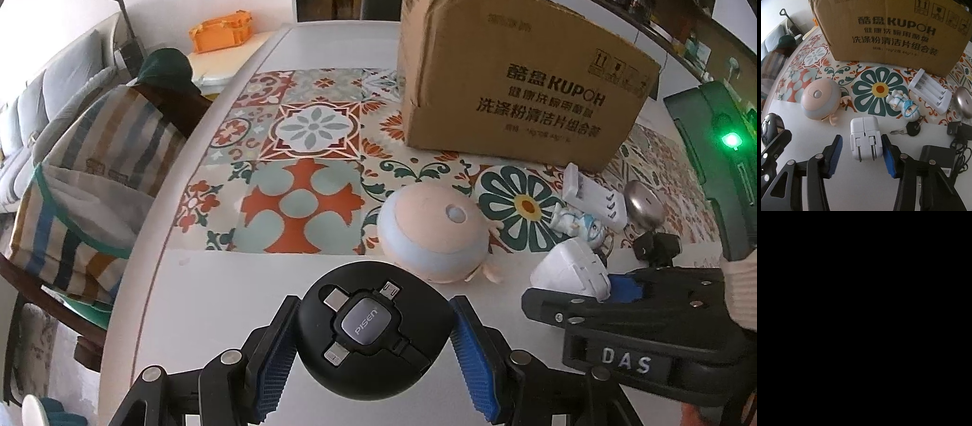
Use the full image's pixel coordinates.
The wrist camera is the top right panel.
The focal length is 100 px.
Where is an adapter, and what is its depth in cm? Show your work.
Pixel: (865, 138)
Opposite edges: (850, 141), (880, 136)
Span in pixels = sqrt((880 - 850)^2 + (141 - 136)^2) = 30 px
Real span ≈ 2.9 cm
Distance = focal length * real span / span in pixels = 100 * 2.9 / 30 = 9.7 cm
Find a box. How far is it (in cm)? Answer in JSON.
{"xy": [893, 30], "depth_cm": 9.3}
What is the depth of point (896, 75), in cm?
15.8
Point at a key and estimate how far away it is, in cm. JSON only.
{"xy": [907, 131], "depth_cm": 12.6}
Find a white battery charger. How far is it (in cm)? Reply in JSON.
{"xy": [930, 92], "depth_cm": 13.1}
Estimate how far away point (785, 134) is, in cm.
9.5
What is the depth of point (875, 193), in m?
0.105
